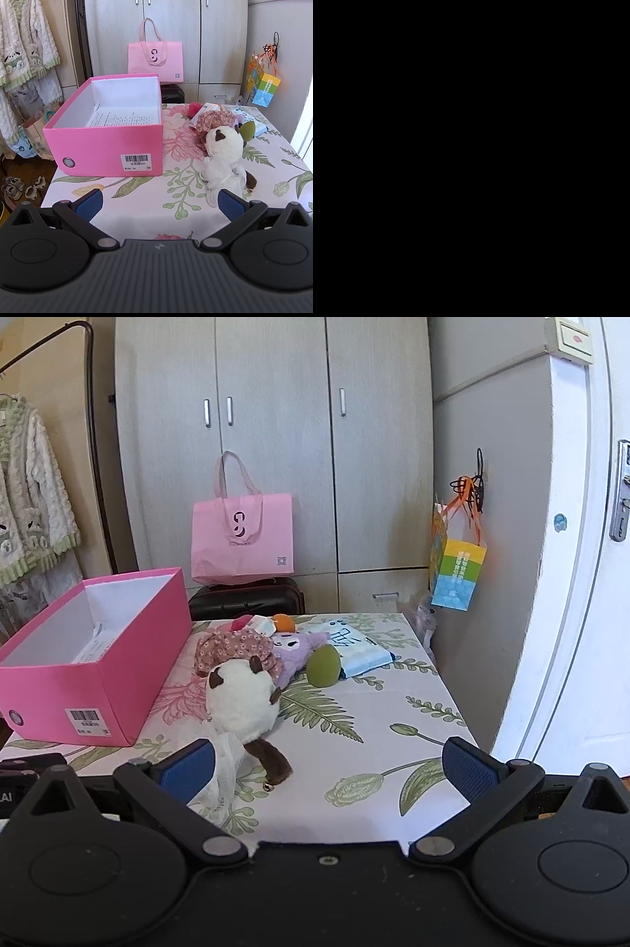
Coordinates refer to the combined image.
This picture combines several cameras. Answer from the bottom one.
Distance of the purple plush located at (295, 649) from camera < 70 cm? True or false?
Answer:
true
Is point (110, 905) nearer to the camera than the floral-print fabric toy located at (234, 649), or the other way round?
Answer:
point (110, 905)
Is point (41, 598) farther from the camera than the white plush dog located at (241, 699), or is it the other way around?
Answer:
point (41, 598)
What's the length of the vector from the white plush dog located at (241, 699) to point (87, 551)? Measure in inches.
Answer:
about 49.6 in
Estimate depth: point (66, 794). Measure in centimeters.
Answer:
about 6.5 cm
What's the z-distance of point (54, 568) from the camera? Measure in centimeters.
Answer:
about 110.1 cm
